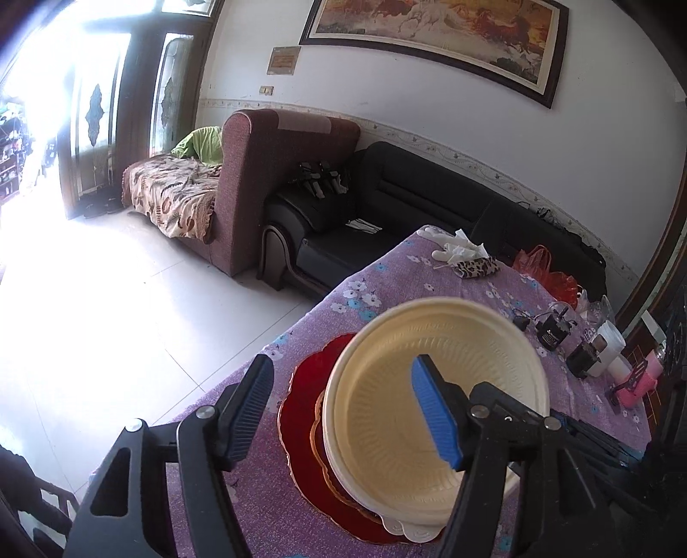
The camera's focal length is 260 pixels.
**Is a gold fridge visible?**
no

**depth from camera for the point at (x=449, y=328)
In inches, please.**
6.8 inches

**Give the depth of the red scalloped plate located at (x=305, y=408) relative to the camera. In inches, please. Not visible? Then just say "not visible".**
7.5 inches

**Relative to the camera, is the point at (x=391, y=393) nearer than the point at (x=156, y=290)?**
yes

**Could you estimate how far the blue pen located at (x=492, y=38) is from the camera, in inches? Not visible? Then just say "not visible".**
not visible

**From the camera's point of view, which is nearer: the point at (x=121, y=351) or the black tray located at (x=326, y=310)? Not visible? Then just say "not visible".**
not visible

